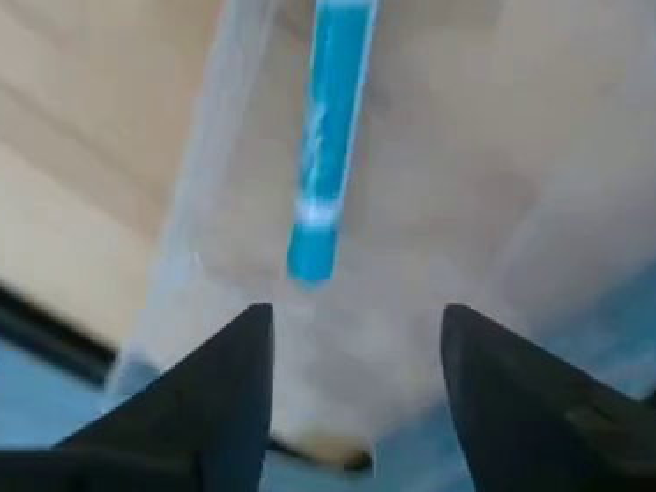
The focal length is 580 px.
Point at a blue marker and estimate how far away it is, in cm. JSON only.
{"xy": [330, 108], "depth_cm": 17.2}
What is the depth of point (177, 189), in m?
0.22
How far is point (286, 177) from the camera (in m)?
0.21
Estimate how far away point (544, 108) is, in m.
0.19
